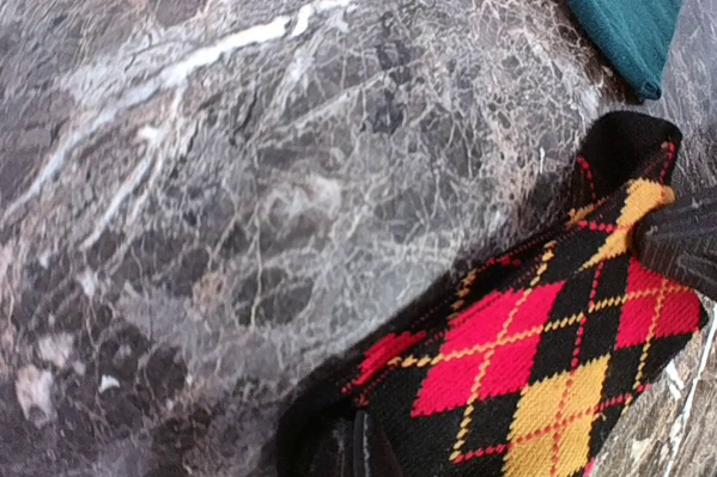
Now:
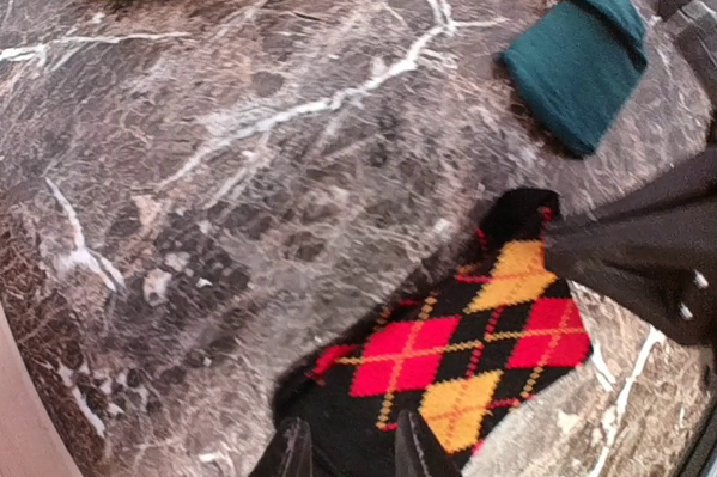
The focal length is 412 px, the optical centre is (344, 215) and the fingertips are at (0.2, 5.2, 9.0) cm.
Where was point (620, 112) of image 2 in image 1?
[670, 45]
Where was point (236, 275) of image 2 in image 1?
[159, 364]
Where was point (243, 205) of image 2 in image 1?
[149, 232]
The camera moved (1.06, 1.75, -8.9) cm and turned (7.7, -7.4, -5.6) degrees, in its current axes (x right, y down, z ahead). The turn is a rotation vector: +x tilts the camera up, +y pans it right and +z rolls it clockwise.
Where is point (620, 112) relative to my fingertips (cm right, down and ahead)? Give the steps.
Match in image 1: (670, 45)
Lens distortion: too large to triangulate
Estimated depth ≈ 23.5 cm
Right of the camera ≈ 19.2 cm
Down from the camera ≈ -7.1 cm
Offset = (right, down, depth) - fingertips = (19.2, -7.1, 23.5) - (0.2, 5.2, 9.0) = (19.0, -12.3, 14.5) cm
Would closing now pinch that exact spot? no
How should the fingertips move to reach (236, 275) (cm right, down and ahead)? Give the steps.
Match in image 1: (159, 364)
Lens distortion: large, but it mostly cancels out here
With the camera's turn undone = (159, 364) rotated by (-7.7, 7.4, 5.6) degrees = (195, 404)
Disparity in y = 404 - 275 = 129 px
Pixels from centre = 404 - 215 = 189 px
Depth = (focal length * move down - pixels from centre * move ahead) / disparity = (412 * 1.75 - 189 * (-8.9)) / 129 = (721 - (-1682.1)) / 129 = 2403.1 / 129 = 18.6 cm
Right of the camera ≈ -5.0 cm
Down from the camera ≈ 2.8 cm
Offset = (right, down, depth) - fingertips = (-5.0, 2.8, 18.6) - (0.2, 5.2, 9.0) = (-5.2, -2.4, 9.6) cm
Would closing now pinch that exact spot? no
